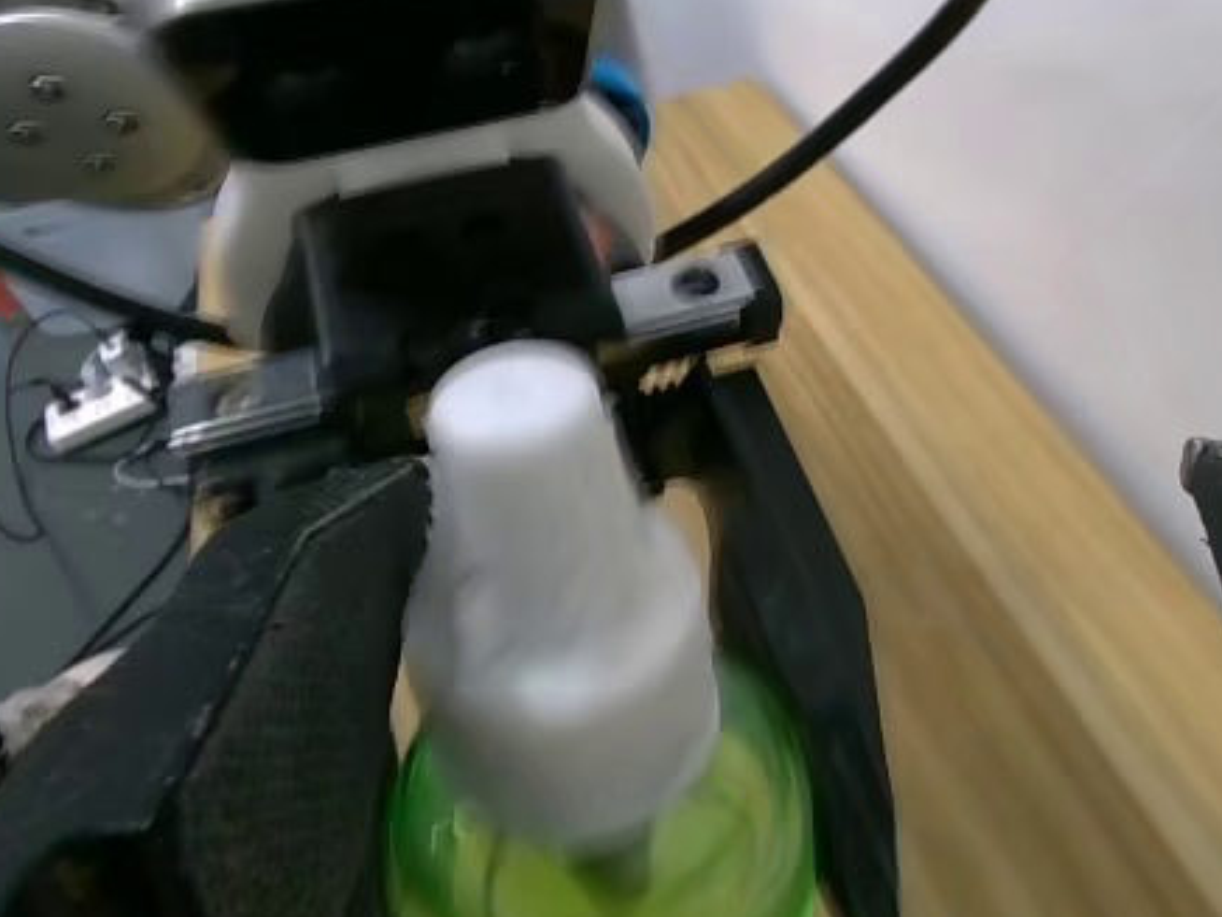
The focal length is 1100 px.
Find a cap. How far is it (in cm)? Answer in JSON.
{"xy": [545, 542], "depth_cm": 8.8}
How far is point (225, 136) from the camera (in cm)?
10.9
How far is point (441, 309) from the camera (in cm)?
12.8
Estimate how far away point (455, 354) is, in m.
0.125
